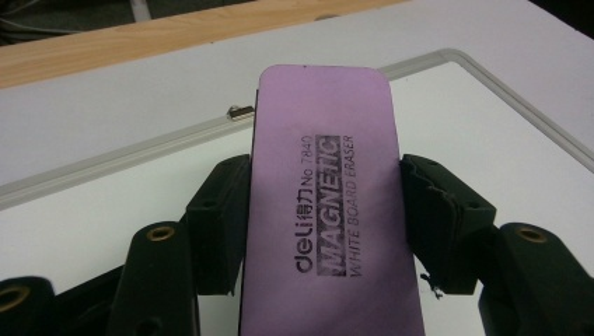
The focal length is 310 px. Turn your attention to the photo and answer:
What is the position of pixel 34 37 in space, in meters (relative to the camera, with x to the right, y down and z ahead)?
(-1.083, -0.541, 1.245)

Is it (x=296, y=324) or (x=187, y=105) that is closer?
(x=296, y=324)

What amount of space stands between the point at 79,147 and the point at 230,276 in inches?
8.02

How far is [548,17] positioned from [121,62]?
49.3 cm

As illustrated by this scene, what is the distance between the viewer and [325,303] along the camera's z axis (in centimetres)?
7.6

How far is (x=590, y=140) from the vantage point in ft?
0.83

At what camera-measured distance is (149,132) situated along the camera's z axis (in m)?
0.23

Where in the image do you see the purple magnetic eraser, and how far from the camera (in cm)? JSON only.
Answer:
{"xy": [325, 210], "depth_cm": 8.6}

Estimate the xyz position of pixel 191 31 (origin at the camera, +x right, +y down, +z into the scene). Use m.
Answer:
(-0.117, -0.151, 0.334)

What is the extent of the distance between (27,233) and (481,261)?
222mm

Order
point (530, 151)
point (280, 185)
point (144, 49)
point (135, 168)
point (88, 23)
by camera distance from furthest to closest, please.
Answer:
point (88, 23) → point (144, 49) → point (530, 151) → point (135, 168) → point (280, 185)

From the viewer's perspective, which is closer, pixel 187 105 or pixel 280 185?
pixel 280 185

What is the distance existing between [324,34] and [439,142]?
0.554 feet

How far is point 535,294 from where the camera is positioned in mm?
50

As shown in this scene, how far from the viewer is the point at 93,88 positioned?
0.25 meters

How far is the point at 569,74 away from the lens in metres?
0.31

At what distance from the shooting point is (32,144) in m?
0.22

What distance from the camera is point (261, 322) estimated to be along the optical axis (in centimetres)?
7.4
